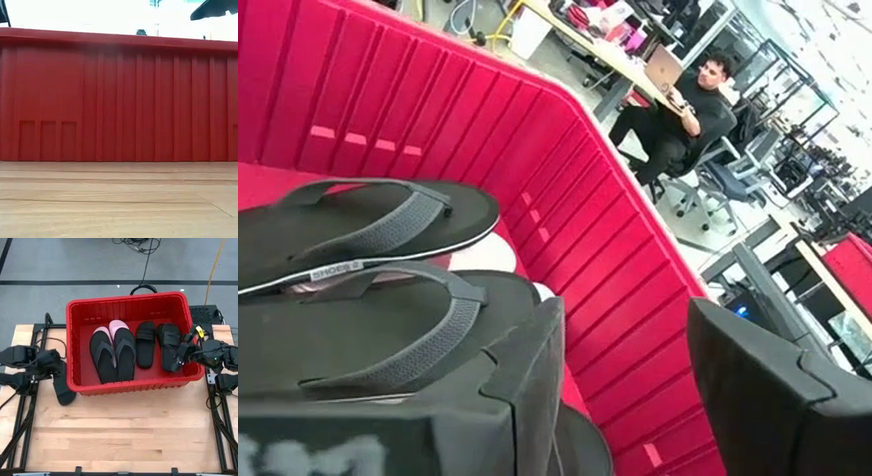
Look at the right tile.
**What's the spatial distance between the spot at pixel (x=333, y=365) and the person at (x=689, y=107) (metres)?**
approx. 2.995 m

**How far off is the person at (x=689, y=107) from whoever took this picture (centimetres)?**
approx. 291.7 cm

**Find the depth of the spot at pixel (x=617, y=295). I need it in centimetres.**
approx. 45.4 cm

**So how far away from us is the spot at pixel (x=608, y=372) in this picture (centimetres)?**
approx. 46.3 cm

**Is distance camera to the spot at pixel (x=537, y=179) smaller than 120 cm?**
yes

